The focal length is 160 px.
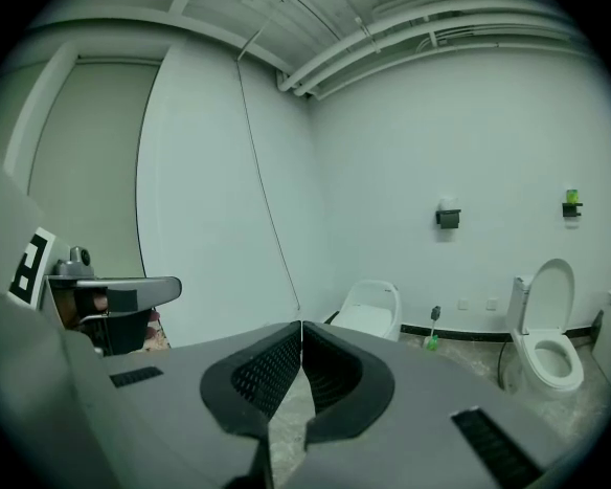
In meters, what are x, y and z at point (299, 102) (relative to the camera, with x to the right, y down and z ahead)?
(-0.060, -1.568, 1.402)

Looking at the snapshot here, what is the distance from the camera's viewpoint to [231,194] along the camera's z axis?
897 millimetres

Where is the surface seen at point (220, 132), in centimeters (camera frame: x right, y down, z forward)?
(-54.4, -71.9, 81.9)

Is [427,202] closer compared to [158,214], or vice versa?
[158,214]

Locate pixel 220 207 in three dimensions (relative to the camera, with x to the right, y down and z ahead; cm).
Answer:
(-49.5, -21.4, 84.4)

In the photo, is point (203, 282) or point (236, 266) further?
point (236, 266)

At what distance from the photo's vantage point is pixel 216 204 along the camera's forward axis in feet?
2.709

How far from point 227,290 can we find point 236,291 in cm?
6.1

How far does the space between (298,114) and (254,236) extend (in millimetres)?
1376

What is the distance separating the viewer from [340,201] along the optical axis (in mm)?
1511

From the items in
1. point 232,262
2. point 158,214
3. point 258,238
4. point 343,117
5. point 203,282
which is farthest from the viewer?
point 343,117

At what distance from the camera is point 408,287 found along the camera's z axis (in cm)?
123.8

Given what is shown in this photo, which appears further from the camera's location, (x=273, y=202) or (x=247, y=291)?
(x=273, y=202)

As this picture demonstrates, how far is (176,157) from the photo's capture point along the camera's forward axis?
64.6 centimetres

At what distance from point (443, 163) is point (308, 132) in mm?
1299

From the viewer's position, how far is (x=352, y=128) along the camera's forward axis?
1267 mm

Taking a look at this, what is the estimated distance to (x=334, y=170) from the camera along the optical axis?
148.1 centimetres

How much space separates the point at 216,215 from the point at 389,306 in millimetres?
1286

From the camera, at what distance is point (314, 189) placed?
1508 mm

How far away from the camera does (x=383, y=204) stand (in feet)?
4.142

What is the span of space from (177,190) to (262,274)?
717 millimetres

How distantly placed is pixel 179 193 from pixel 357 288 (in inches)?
53.18

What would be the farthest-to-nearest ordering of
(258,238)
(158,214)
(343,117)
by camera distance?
(343,117), (258,238), (158,214)
